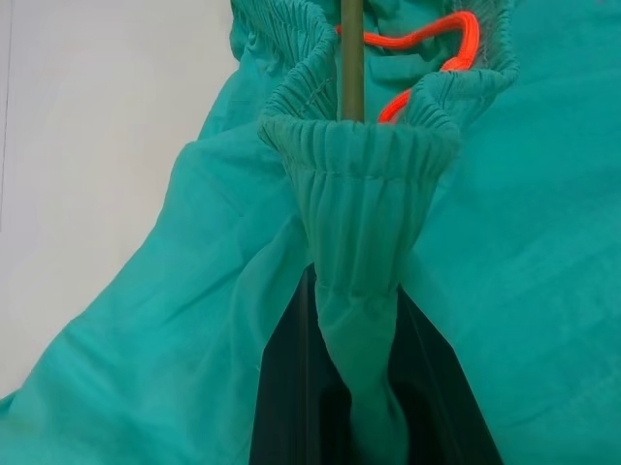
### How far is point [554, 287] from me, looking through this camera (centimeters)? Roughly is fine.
Estimated at 12 centimeters.

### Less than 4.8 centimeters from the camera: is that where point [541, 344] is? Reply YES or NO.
NO.

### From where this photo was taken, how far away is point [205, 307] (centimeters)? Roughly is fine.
Point [205, 307] sits about 14 centimeters away.

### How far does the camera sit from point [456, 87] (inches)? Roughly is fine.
About 3 inches.

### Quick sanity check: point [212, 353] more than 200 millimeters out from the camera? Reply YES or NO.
NO.

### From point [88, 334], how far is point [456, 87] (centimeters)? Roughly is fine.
roughly 15 centimeters

